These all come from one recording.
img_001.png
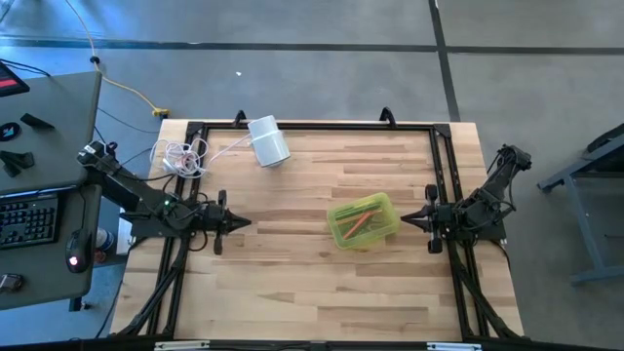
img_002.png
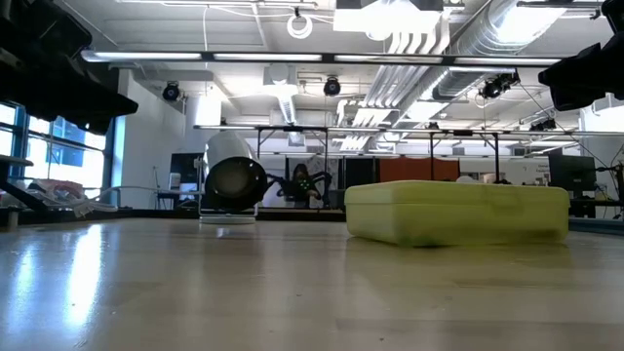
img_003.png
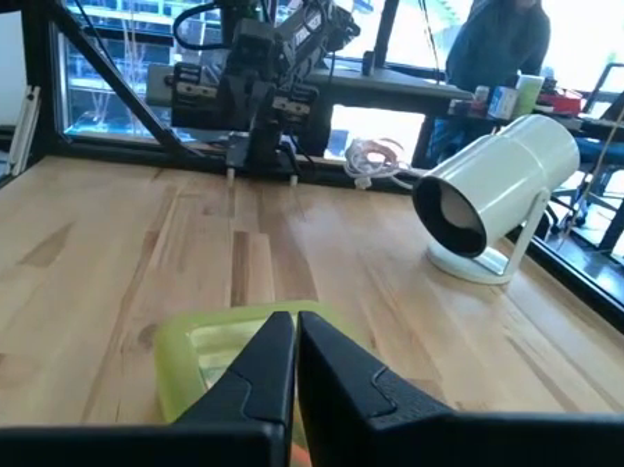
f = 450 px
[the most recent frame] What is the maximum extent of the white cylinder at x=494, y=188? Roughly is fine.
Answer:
20 centimeters.
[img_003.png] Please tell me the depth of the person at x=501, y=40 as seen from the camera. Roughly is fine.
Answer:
213 centimeters.
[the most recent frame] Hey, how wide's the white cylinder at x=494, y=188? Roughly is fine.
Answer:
12 centimeters.
